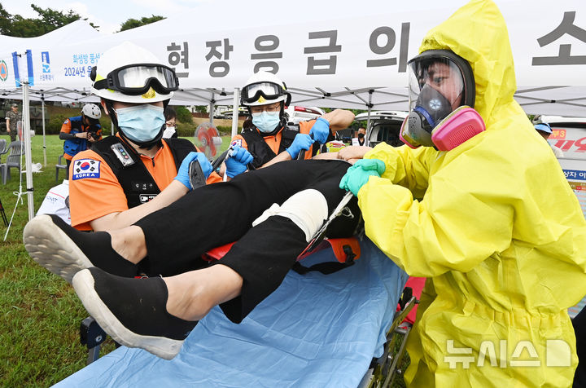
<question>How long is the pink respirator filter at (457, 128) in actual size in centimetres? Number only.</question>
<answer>10.8</answer>
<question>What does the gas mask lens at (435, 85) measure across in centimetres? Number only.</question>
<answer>13.7</answer>
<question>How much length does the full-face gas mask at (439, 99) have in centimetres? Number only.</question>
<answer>21.2</answer>
